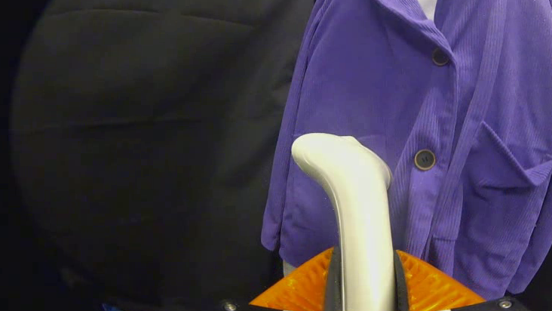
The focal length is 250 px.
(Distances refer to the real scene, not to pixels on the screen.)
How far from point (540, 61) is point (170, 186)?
925 mm

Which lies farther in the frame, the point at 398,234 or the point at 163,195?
the point at 163,195

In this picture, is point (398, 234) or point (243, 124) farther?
point (243, 124)

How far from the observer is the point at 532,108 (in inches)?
5.25

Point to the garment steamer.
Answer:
(358, 226)

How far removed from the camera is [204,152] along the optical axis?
0.814 metres

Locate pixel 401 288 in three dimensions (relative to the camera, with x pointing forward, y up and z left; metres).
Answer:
(0.080, -0.066, -0.046)

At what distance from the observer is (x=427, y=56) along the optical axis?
196mm

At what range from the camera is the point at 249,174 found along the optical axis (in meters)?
0.887

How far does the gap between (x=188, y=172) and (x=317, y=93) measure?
62.3cm

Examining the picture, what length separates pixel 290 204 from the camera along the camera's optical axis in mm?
340

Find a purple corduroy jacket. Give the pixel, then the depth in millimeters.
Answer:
(433,120), 190 millimeters

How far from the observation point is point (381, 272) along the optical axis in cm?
9.8

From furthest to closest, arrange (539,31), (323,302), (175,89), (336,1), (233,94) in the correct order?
(233,94)
(175,89)
(336,1)
(539,31)
(323,302)

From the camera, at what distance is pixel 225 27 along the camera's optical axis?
0.726m

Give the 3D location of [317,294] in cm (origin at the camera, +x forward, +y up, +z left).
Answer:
(8.7, -6.6, -1.1)

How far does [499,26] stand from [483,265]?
0.986 feet

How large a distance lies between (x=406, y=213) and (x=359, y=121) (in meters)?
0.129

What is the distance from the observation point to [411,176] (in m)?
0.202
